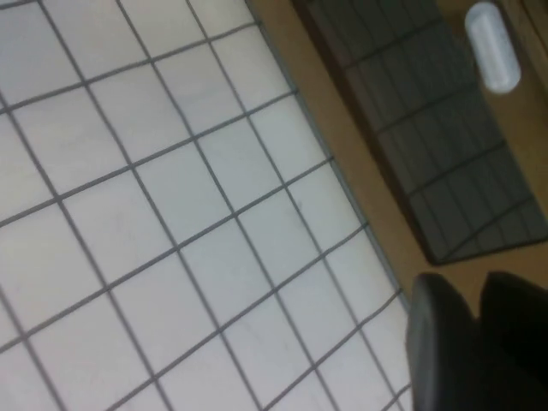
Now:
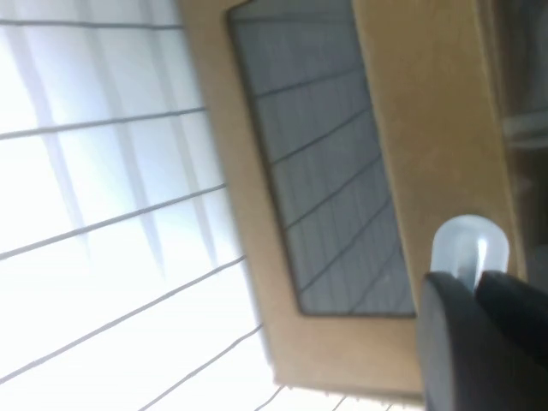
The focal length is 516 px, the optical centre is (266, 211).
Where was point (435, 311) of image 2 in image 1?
on the gripper
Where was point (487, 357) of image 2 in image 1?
on the gripper
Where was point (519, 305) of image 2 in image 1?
on the gripper
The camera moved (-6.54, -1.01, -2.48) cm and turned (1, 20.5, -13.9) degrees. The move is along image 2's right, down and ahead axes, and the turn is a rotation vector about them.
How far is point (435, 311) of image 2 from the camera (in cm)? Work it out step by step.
In image 1: it moves with the camera, so can't triangulate
Estimated depth: about 9.0 cm
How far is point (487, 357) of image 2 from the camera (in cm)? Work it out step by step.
In image 1: it moves with the camera, so can't triangulate
Estimated depth: about 6.2 cm
